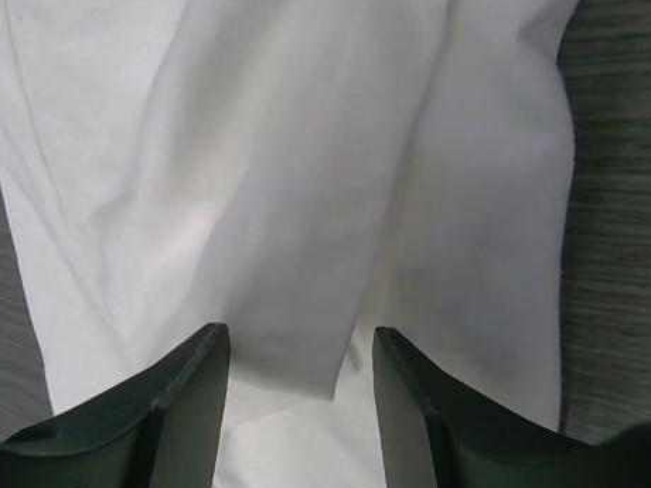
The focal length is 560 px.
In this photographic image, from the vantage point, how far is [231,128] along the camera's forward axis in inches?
6.18

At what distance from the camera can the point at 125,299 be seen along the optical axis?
19.5 centimetres

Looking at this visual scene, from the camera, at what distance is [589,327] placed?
0.427 ft

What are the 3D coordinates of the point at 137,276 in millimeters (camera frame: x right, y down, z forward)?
(-65, 11, 189)

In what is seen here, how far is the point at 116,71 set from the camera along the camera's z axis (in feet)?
0.589

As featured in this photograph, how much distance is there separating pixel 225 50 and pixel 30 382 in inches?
8.81

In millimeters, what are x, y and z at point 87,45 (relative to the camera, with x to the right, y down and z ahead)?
(-80, -66, 185)

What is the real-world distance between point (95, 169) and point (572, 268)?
152 mm

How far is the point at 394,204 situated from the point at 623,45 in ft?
0.193

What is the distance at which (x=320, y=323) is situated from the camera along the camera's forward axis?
0.153m

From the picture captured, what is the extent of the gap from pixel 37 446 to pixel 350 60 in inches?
4.19

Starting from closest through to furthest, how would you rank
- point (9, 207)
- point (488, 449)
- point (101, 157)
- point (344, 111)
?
point (488, 449), point (344, 111), point (101, 157), point (9, 207)

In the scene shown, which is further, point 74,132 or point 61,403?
point 61,403

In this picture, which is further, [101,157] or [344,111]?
[101,157]

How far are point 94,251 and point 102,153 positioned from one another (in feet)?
0.118

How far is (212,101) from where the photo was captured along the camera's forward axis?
15.5 cm

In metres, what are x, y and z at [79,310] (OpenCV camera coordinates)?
(-0.103, 0.028, 0.227)

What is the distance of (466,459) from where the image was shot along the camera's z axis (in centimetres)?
6.3

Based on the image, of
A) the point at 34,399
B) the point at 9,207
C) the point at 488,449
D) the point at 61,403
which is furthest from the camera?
the point at 34,399

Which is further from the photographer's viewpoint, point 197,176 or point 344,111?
point 197,176

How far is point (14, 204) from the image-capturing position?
0.233 metres

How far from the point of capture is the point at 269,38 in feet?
0.473
